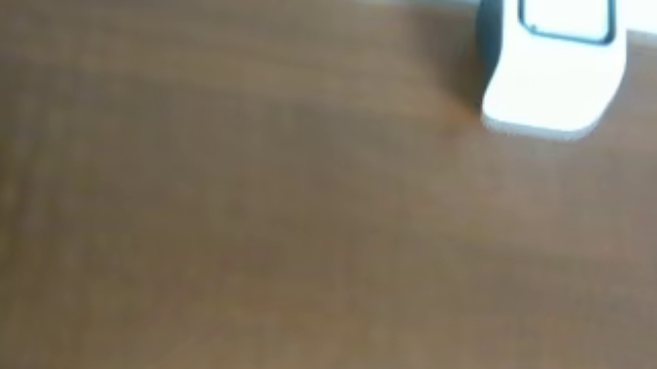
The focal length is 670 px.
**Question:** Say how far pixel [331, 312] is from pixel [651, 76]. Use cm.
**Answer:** 37.7

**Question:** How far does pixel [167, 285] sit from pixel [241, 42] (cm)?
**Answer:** 22.8

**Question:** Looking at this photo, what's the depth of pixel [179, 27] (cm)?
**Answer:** 53.6

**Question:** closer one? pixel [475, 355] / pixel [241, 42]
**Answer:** pixel [475, 355]

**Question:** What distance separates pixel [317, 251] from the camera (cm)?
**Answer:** 43.5

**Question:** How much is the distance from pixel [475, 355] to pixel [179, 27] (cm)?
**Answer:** 33.4

